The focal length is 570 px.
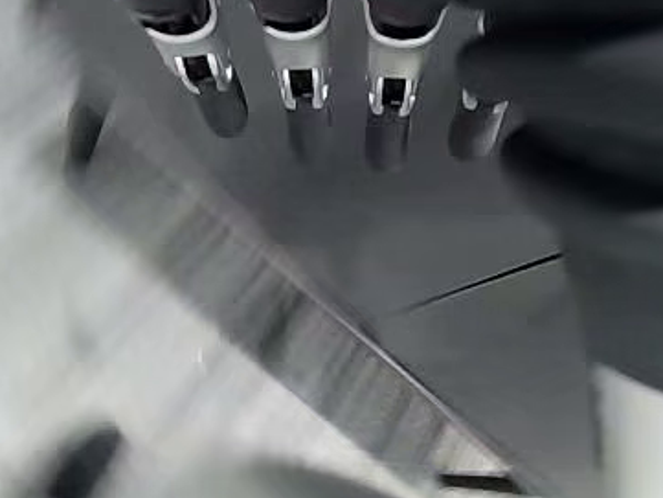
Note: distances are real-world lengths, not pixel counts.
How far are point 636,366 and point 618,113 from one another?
42 mm

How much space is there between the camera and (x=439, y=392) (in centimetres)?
61.4

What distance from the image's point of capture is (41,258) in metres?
0.641

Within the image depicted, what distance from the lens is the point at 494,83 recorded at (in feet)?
0.236

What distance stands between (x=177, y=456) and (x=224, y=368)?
0.110m

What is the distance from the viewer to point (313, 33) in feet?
0.455

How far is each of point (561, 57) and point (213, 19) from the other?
0.276ft

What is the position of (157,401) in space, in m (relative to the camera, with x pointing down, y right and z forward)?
(0.169, -0.194, 0.655)

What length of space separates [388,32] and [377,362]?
0.727m

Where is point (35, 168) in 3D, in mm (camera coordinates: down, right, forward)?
(-91, -329, 664)

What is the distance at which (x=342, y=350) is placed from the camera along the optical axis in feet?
2.606

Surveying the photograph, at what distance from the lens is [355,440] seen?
2.513ft

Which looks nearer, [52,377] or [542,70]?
[542,70]

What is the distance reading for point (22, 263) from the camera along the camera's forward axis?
632mm

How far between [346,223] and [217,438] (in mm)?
334

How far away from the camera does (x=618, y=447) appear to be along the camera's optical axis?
0.314 ft

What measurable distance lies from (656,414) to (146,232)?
67.7 centimetres

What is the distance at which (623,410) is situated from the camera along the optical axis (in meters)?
0.090

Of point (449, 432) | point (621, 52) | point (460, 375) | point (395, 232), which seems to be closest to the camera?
point (621, 52)

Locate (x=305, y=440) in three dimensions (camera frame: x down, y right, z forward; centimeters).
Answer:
(24.1, -3.2, 73.1)

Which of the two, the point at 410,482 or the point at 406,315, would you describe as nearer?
the point at 406,315

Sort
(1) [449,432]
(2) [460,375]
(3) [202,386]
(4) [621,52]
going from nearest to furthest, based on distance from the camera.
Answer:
(4) [621,52] → (2) [460,375] → (3) [202,386] → (1) [449,432]

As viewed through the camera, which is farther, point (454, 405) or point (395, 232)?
point (454, 405)
